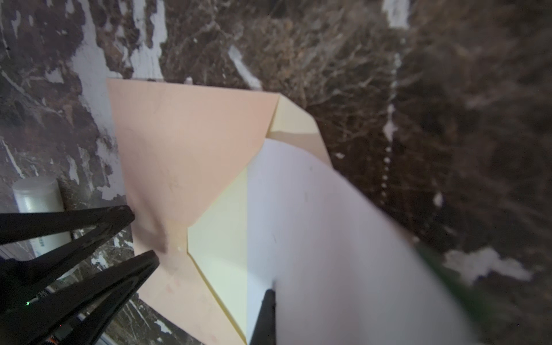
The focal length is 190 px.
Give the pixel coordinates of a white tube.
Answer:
(36, 197)

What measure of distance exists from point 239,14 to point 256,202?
71 millimetres

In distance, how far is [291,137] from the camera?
76mm

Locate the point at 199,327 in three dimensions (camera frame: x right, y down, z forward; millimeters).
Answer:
(-54, 104, 139)

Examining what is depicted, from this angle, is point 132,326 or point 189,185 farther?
point 132,326

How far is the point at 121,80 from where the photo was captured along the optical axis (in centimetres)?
10.9

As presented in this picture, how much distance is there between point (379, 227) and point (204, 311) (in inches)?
4.88

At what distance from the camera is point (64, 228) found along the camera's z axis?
0.109 m

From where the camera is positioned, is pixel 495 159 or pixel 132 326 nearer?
pixel 495 159

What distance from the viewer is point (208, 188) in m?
0.100

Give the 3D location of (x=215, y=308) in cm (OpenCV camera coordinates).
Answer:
(-3.8, 8.1, 12.3)

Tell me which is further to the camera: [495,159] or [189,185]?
[189,185]

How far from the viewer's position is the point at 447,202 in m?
0.062

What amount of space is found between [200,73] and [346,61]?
0.204 feet

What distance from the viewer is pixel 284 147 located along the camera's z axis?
3.06 inches

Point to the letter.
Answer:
[328,239]

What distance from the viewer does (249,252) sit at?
99 mm

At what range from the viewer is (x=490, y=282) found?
63 mm

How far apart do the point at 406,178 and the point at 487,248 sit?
3.1cm
